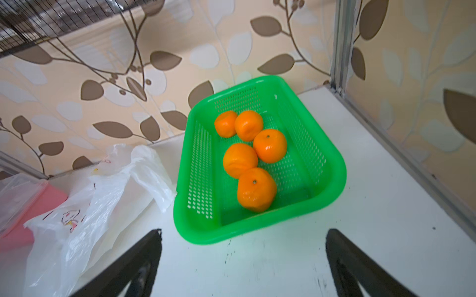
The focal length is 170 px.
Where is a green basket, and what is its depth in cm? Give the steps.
Location: (310, 174)
Edge pixels: (178, 178), (323, 132)
Apparent span = √((323 - 178)² + (178 - 132)²) = 152 px
True span ≈ 26.8 cm
Depth = focal length · true span / apparent span = 170 · 26.8 / 152 = 30.0 cm
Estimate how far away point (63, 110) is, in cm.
49.8
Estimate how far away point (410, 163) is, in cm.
32.3
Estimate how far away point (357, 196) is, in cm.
29.3
